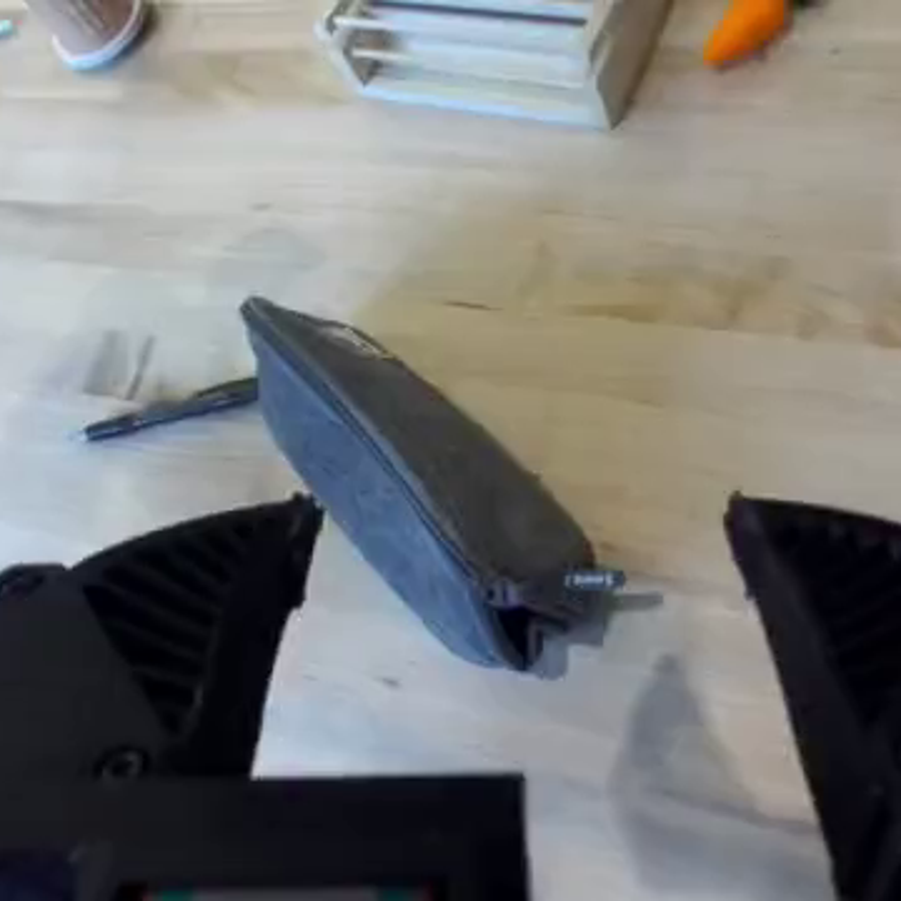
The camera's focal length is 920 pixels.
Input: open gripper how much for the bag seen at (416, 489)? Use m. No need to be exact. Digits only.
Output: 0.09
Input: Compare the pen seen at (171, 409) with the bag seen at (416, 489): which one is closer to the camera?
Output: bag
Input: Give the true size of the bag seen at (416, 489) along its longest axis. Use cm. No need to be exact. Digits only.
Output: 23
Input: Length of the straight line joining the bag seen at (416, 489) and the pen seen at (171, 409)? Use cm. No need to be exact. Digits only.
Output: 24
